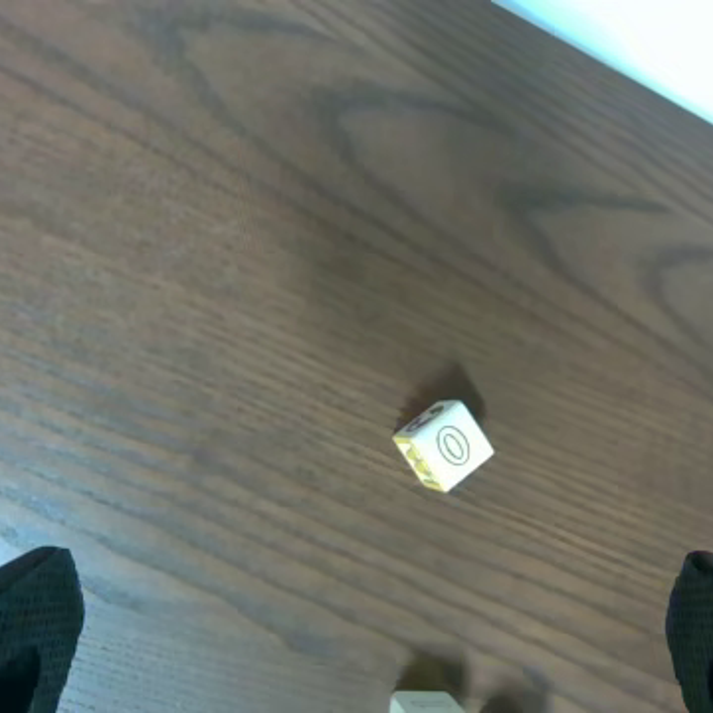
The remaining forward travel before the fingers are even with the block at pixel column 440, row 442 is 174 millimetres.
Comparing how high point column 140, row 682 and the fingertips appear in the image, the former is lower.
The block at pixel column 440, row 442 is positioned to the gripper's right.
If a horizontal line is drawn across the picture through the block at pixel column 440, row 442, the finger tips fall below it.
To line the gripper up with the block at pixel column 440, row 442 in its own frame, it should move 32 millimetres right and 90 millimetres down.
